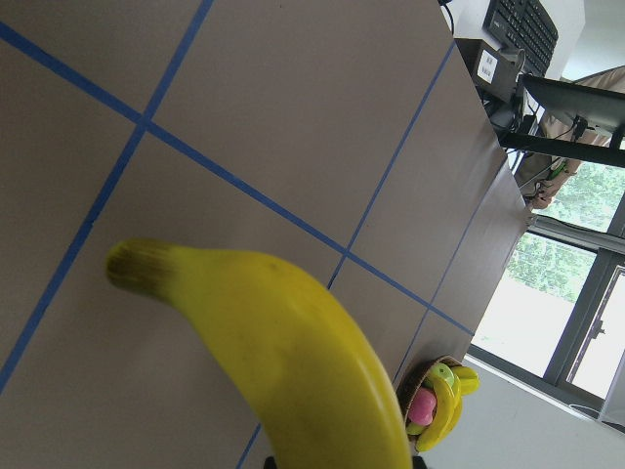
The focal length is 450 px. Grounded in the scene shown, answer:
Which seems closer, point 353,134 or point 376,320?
point 353,134

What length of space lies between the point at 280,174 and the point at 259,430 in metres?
0.41

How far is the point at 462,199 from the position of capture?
0.98m

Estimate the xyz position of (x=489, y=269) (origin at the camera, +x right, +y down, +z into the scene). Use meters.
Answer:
(0.490, 0.091, 1.254)

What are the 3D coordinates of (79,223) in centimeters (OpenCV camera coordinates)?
(-20.8, -1.2, 40.5)

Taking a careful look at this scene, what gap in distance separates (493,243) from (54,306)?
1.07m

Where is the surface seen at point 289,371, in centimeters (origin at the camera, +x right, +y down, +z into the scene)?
(-0.8, 4.6, 15.4)

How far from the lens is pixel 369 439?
14.8 centimetres

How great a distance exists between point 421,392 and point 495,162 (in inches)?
21.95

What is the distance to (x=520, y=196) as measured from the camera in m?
1.24

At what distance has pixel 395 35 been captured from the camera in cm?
63.7

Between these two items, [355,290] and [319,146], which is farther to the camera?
[355,290]

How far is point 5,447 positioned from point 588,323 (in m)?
2.64

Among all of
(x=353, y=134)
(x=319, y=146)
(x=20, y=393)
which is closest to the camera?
(x=20, y=393)

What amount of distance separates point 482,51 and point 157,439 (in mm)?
896

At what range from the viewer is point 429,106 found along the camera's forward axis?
762 millimetres

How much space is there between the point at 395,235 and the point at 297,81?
37.8cm

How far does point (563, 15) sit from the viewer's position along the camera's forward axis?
1.32 metres

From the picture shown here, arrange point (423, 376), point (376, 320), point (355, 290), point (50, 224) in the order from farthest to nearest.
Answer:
point (423, 376), point (376, 320), point (355, 290), point (50, 224)

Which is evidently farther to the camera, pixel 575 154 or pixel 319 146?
pixel 575 154

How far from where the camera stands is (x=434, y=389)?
1071mm

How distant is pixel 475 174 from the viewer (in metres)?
0.98

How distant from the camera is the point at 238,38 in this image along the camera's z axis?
46.2cm
